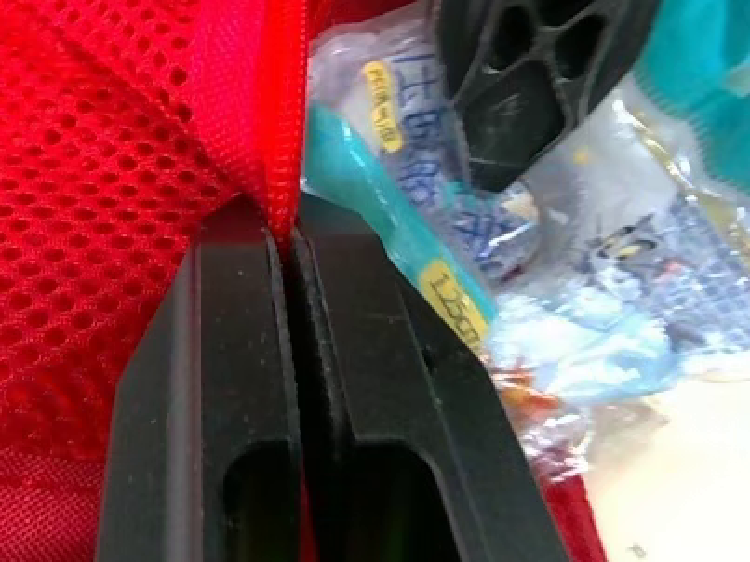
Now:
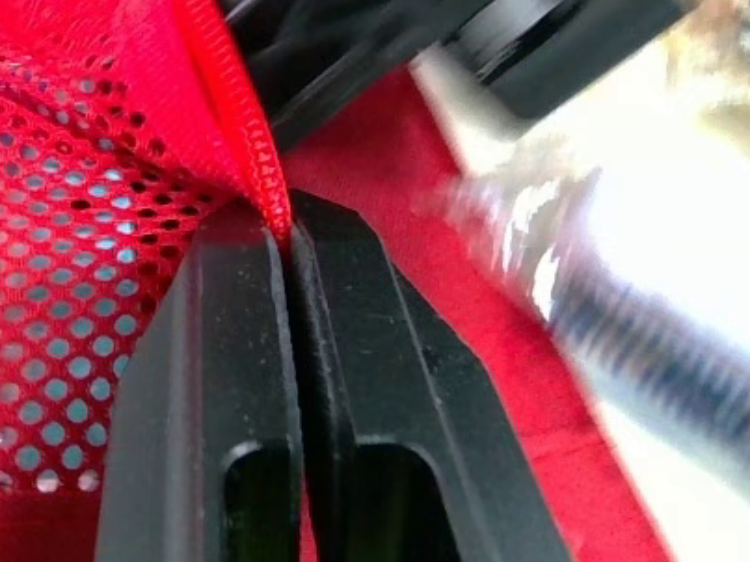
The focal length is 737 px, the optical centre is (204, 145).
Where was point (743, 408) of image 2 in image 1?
out of view
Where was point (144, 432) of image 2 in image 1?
on the gripper
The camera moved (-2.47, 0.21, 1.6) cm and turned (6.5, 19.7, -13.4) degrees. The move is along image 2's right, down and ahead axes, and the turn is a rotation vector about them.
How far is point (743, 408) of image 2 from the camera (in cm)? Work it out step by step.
Same point in image 1: out of view, so can't triangulate
Depth by eye ~ 9.3 cm
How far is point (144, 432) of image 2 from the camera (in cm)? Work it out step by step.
Same point in image 1: it moves with the camera, so can't triangulate
Depth by eye ~ 5.8 cm
